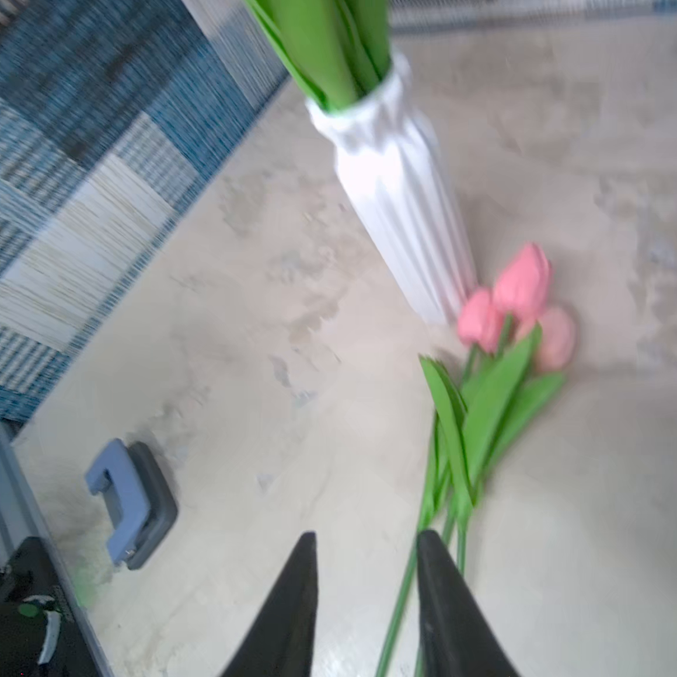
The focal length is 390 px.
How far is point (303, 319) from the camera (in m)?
0.40
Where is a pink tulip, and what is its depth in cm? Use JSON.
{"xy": [481, 320], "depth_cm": 28.3}
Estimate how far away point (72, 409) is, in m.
0.49
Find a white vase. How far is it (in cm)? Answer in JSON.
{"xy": [392, 174], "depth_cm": 20.6}
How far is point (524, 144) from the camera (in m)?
0.38
